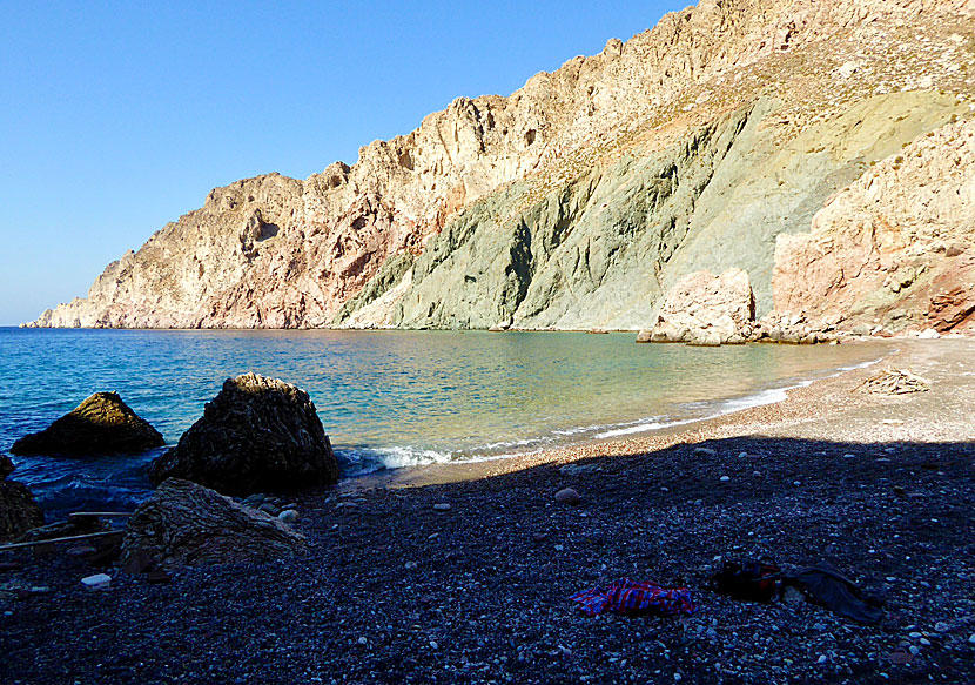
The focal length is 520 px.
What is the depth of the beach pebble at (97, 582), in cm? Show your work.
Opposite edges: (81, 583), (111, 579)
Physical span ≈ 33.1 cm
Span in the image = √((111 − 81)² + (583 − 579)²) = 30 px
Distance from the camera = focal length × physical span / span in the image = 520 × 33.1 / 30 = 573.7 cm
